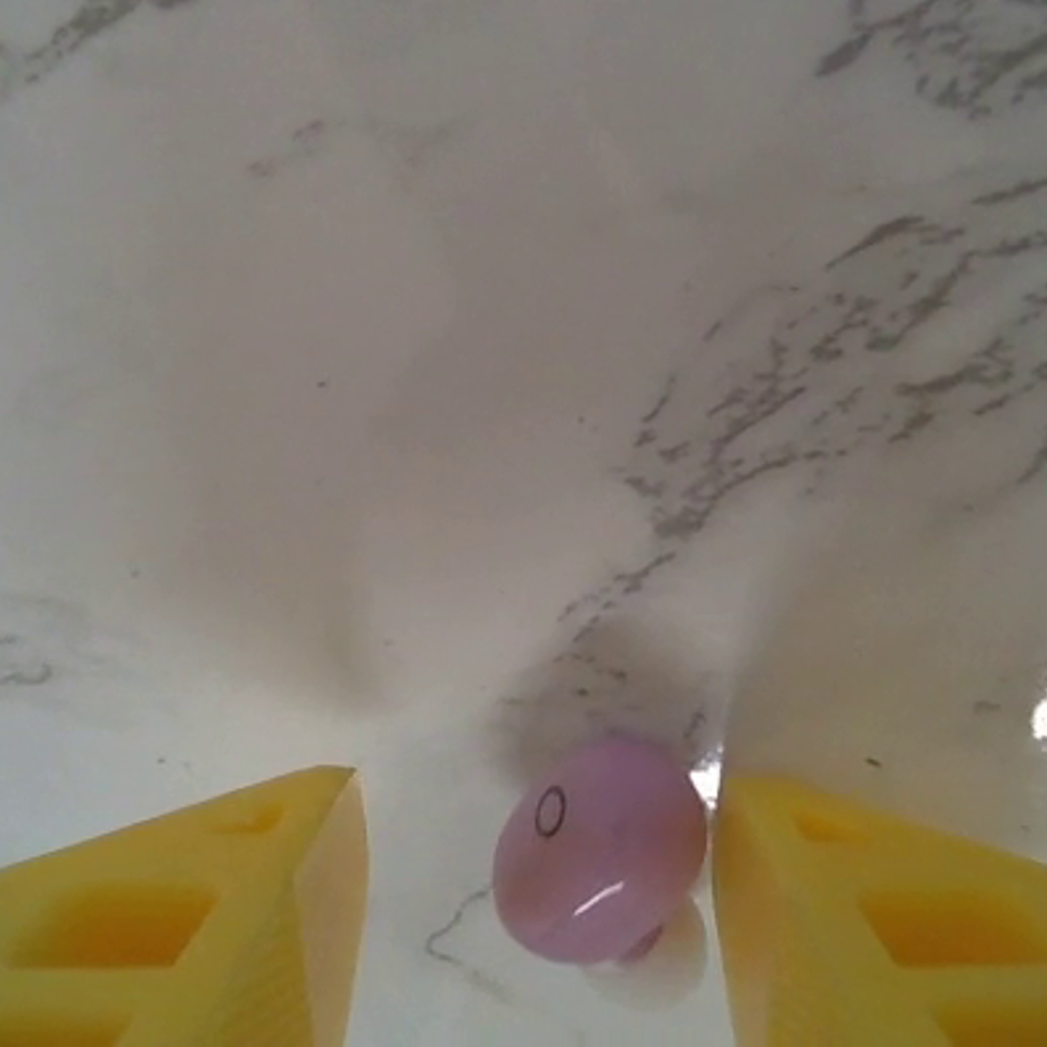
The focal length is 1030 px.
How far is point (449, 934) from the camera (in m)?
0.11
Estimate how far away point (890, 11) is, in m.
0.07
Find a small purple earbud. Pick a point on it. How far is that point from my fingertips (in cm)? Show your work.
Where the fingertips would meet: pixel (550, 805), depth ≈ 9.4 cm
Small purple earbud: pixel (602, 850), depth ≈ 8.6 cm
Ahead = object depth - fingertip depth = 8.6 - 9.4 = -0.8 cm
Right of the fingertips ≈ 0.4 cm
Down from the fingertips ≈ 0.1 cm
Straight-line distance = sqrt(ahead^2 + right^2 + down^2) = sqrt((-0.8)^2 + 0.4^2 + 0.1^2) = 0.9 cm
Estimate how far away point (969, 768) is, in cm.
8.6
